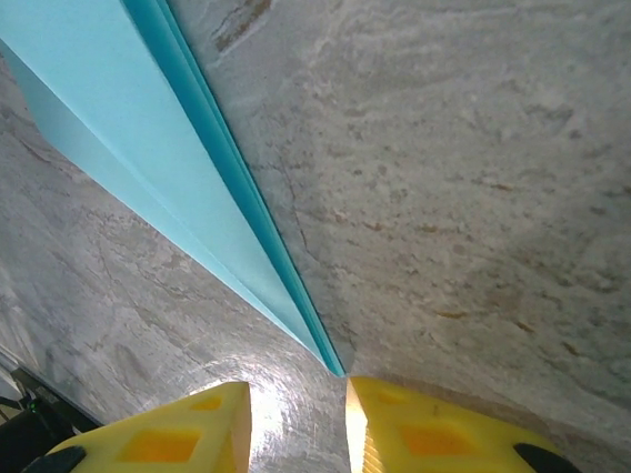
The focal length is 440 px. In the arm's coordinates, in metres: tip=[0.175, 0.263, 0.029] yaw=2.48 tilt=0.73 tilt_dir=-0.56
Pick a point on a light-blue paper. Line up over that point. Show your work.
Light-blue paper: pixel (97, 52)
Going straight down, the gripper lands at: (339, 362)
Offset right in the picture ≈ -0.077 m
Offset up in the picture ≈ 0.064 m
Picture right, in the arm's axes = (cos(yaw), sin(yaw)) = (cos(2.48), sin(2.48)) = (-0.789, 0.614)
Picture up, in the arm's axes = (-sin(yaw), cos(yaw)) = (-0.614, -0.789)
Move = offset right × picture right + offset up × picture up = -0.077 × (-0.789, 0.614) + 0.064 × (-0.614, -0.789) = (0.021, -0.098) m
Target = tip + move = (0.175, 0.263) + (0.021, -0.098) = (0.196, 0.165) m
Length of the move = √(0.021² + (-0.098)²) = 0.100 m
Already lined up (within 0.02 m)? 0.100 ≥ 0.02, so no
